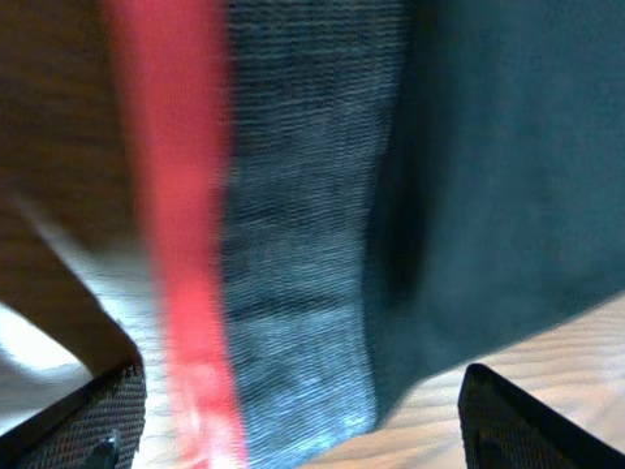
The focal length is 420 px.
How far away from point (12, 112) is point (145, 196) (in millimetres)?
25

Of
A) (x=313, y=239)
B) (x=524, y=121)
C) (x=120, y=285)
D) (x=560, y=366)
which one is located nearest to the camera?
(x=120, y=285)

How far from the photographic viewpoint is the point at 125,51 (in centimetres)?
6.9

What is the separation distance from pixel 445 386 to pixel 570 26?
13.2 cm

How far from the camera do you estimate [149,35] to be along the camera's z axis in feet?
0.230

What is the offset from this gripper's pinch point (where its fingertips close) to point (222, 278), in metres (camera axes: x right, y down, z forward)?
(-0.016, -0.024, 0.001)

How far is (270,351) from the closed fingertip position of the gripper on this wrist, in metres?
0.018

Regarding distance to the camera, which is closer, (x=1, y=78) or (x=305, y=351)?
(x=1, y=78)

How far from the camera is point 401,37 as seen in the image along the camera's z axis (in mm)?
100

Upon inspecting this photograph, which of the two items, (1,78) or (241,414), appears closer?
(1,78)

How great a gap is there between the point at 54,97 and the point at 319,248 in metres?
0.067

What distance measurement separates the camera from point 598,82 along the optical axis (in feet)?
0.488

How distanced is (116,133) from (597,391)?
30.9cm

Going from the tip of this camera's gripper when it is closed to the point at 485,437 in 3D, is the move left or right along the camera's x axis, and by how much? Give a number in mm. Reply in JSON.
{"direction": "right", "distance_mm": 39}

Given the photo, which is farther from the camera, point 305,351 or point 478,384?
point 305,351

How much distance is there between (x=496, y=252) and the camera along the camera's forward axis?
15.6 centimetres

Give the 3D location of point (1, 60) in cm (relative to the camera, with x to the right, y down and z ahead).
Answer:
(-4.7, -2.6, 6.1)

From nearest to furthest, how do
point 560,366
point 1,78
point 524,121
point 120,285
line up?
point 1,78
point 120,285
point 524,121
point 560,366

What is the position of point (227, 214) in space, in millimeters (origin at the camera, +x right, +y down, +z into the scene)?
(-19, -4, 91)

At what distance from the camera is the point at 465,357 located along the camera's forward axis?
0.555 ft

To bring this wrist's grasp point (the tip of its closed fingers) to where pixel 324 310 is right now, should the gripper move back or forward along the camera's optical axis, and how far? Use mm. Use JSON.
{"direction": "forward", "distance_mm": 24}

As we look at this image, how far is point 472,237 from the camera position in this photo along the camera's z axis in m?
0.145

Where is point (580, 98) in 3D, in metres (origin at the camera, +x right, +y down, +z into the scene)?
(0.091, -0.047, 0.147)

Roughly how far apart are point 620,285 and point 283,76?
22.2cm

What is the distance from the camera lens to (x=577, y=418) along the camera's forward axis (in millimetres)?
268

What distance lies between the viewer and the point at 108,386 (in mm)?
83

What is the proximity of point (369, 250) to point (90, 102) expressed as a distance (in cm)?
8.0
